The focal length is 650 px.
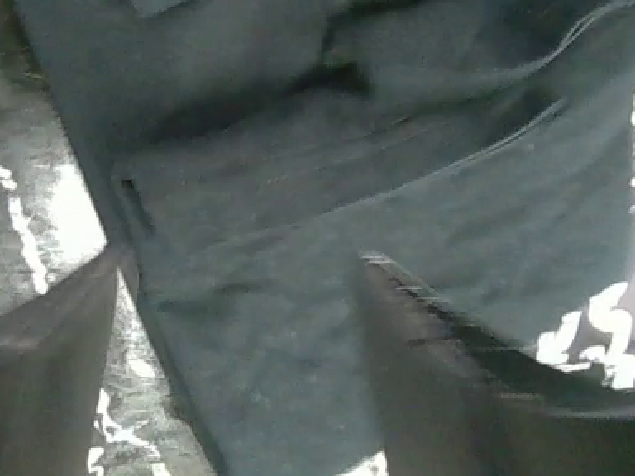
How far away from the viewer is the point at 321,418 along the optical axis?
0.25m

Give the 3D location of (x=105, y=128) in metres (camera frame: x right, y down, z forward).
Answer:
(-0.064, -0.033, 0.187)

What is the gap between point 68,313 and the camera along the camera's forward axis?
3.97 inches

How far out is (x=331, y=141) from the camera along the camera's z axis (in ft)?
0.64

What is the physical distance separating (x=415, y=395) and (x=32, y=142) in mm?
138

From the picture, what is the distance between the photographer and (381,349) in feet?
0.40

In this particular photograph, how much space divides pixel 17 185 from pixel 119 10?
0.06 meters

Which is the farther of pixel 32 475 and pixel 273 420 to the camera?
pixel 273 420

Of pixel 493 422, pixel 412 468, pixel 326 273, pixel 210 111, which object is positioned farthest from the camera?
pixel 326 273

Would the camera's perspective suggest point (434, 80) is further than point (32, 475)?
Yes

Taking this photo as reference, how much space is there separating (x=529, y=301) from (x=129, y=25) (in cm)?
21.6

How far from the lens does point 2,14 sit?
6.41 inches

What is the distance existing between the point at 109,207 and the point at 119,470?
108 mm

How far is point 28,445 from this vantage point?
0.274ft

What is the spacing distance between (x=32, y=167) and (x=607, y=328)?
32.4cm

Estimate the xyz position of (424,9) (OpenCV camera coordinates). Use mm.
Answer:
(35, -76, 213)

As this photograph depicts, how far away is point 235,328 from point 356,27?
0.368ft

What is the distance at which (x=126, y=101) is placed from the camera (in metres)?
0.19

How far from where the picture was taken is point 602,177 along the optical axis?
0.995 feet

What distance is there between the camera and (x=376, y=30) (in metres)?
0.20

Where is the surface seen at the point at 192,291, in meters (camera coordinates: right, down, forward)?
(-0.044, 0.019, 0.226)

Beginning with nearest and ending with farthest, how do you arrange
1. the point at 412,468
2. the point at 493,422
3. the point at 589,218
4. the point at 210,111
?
1. the point at 493,422
2. the point at 412,468
3. the point at 210,111
4. the point at 589,218
